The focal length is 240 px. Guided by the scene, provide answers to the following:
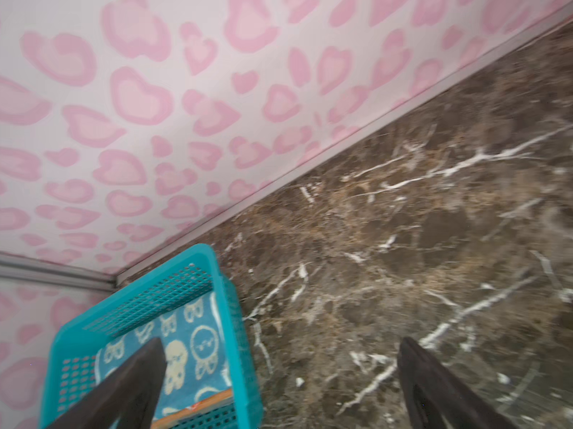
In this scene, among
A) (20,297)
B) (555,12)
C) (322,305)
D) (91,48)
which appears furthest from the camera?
(20,297)

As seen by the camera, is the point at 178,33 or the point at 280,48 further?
the point at 280,48

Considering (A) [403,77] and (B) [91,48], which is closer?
(B) [91,48]

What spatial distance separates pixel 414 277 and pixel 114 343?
496 millimetres

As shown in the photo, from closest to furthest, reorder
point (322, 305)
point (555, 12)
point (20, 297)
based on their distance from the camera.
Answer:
point (322, 305) → point (555, 12) → point (20, 297)

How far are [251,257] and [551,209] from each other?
414 mm

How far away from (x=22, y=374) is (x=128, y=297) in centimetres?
23.2

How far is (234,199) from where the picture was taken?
504 millimetres

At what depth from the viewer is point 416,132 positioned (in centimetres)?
40.0

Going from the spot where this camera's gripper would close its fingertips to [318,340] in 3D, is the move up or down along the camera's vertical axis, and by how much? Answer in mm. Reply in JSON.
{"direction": "down", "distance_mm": 117}

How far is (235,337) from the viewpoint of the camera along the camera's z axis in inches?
11.24

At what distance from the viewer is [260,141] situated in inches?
16.17

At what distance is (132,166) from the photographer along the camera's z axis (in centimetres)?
36.6

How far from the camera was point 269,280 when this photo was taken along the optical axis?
40.8cm

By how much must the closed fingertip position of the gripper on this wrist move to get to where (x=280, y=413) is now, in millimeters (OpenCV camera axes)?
(-4, 206, 237)

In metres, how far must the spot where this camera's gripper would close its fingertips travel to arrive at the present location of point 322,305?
0.28

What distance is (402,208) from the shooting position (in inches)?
14.38

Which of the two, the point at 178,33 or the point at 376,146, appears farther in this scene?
the point at 376,146

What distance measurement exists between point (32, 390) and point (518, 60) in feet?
3.07

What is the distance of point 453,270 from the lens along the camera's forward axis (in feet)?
1.03

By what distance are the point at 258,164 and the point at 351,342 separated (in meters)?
0.31

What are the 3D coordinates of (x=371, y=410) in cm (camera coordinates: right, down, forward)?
(10.3, 22.2, 29.6)

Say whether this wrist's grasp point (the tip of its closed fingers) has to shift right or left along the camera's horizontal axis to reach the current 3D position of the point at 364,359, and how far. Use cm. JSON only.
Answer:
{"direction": "right", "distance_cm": 10.5}

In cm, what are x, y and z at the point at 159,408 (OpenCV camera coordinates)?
(-18.0, 25.8, 33.6)

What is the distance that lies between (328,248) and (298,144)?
18.7 cm

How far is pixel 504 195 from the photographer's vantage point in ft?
1.06

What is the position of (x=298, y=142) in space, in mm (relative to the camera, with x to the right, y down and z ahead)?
(21, -123, 441)
